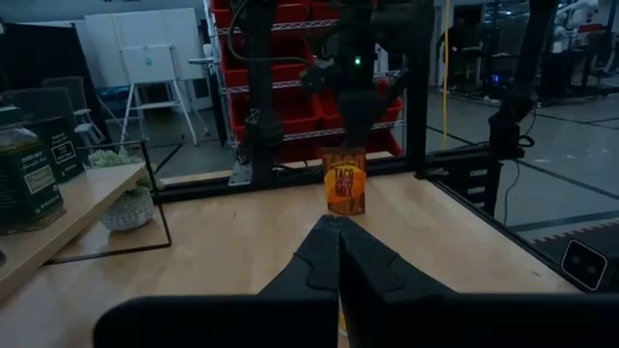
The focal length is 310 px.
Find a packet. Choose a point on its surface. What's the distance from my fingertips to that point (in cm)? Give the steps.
Where the fingertips would meet: at (340, 231), depth: about 11.0 cm
Packet: at (343, 181), depth: about 55.2 cm
Forward = object depth - fingertip depth = 55.2 - 11.0 = 44.2 cm
Right of the fingertips: about 4.7 cm
Down from the fingertips: about -1.2 cm
Total distance = sqrt(forward^2 + right^2 + down^2) = sqrt(44.2^2 + 4.7^2 + (-1.2)^2) = 44.5 cm
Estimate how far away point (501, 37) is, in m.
4.219
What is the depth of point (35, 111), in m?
2.499
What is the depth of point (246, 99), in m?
2.011
